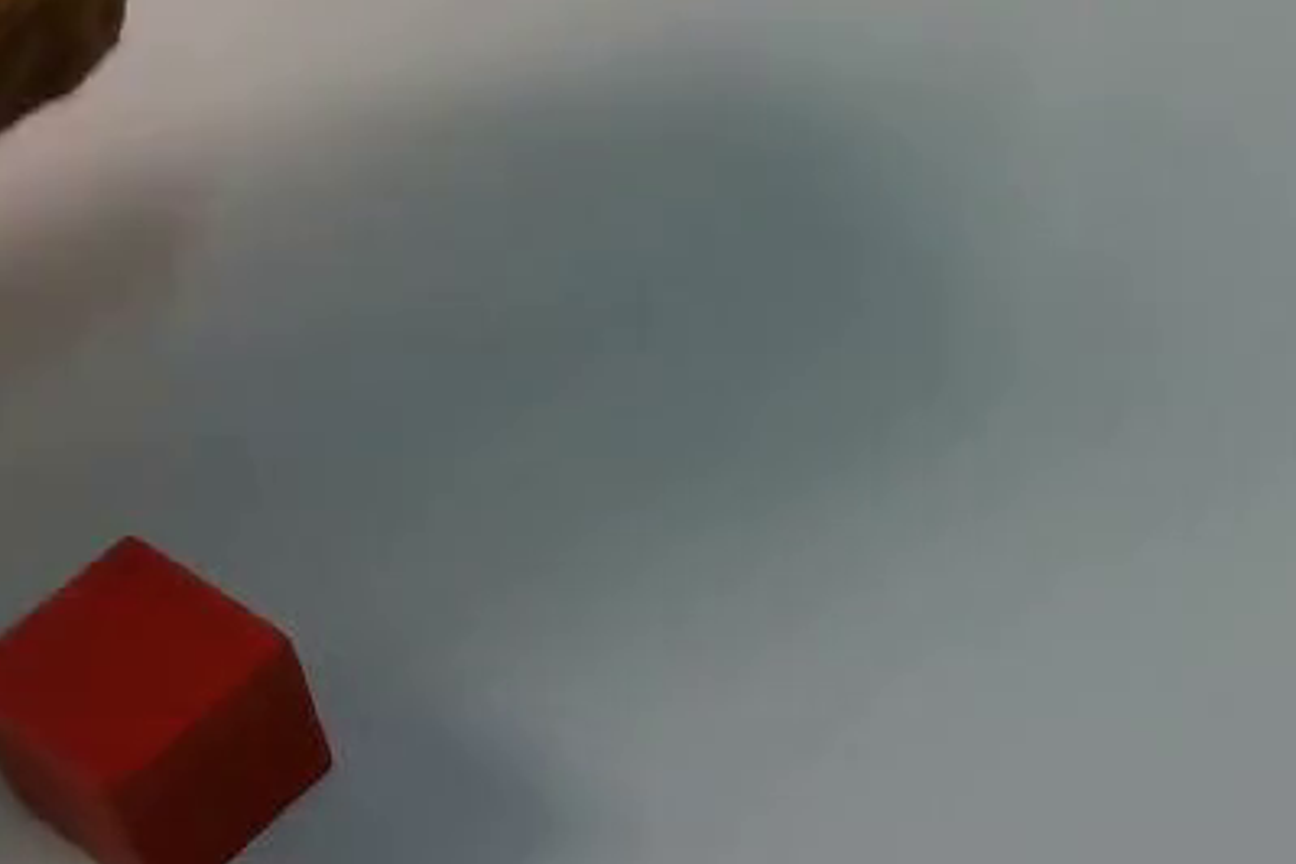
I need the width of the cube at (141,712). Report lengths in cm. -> 6.8 centimeters
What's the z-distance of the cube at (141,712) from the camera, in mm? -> 404 millimeters
